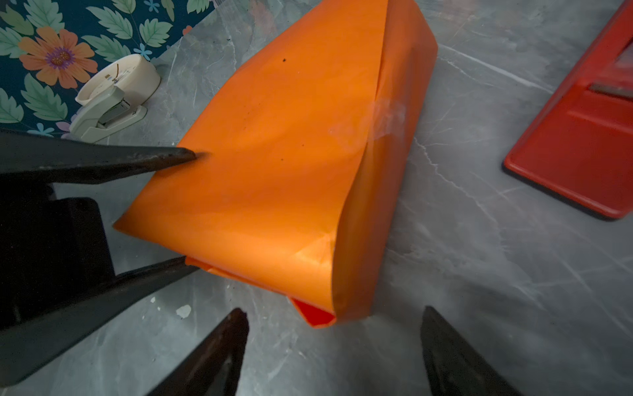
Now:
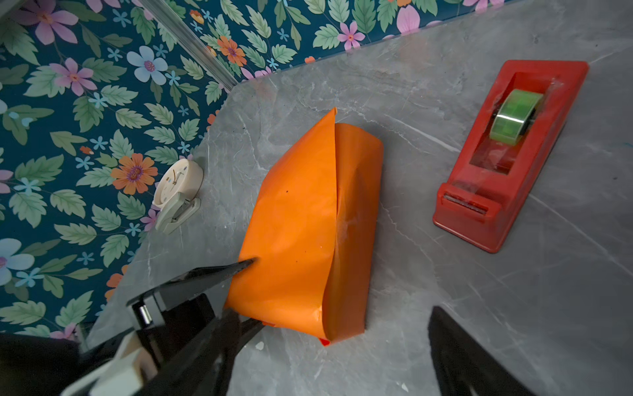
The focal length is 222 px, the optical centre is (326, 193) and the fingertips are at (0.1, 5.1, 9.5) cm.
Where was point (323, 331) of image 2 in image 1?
[329, 287]
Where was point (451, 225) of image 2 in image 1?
[543, 167]
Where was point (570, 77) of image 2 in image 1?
out of view
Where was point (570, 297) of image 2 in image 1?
out of view
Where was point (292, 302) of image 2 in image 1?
[264, 222]
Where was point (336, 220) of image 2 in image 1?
[374, 101]
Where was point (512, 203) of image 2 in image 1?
out of view
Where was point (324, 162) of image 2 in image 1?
[364, 18]
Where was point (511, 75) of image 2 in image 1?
out of view
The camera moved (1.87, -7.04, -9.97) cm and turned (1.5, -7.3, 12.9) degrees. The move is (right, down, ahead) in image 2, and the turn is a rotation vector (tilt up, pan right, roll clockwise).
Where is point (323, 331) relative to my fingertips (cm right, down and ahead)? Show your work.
Match in image 1: (329, 287)
Lens distortion: small
With the camera's turn undone = (329, 287) rotated by (-1.5, 7.3, -12.9) degrees = (380, 289)
Parallax in x = 380 − 323 = 57 px
Pixels from centre = 380 − 326 = 54 px
Depth = (focal length × move right − pixels from centre × move ahead) / parallax = (222 × 1.87 − 54 × (-9.97)) / 57 = (415.14 − (-538.38)) / 57 = 953.52 / 57 = 16.7 cm
Right of the camera ≈ -0.3 cm
Down from the camera ≈ 9.7 cm
From the fingertips = (right, down, depth) − fingertips = (-0.3, 9.7, 16.7) − (0.1, 5.1, 9.5) = (-0.4, 4.6, 7.2) cm
Between the fingers? no
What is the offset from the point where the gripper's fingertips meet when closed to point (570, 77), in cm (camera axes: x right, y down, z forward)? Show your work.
Match in image 1: out of view, so can't triangulate
Depth ≈ 17.4 cm
Right of the camera ≈ 19.2 cm
Down from the camera ≈ -8.5 cm
From the fingertips = (right, down, depth) − fingertips = (19.2, -8.5, 17.4) − (0.1, 5.1, 9.5) = (19.1, -13.6, 7.9) cm
Between the fingers? no
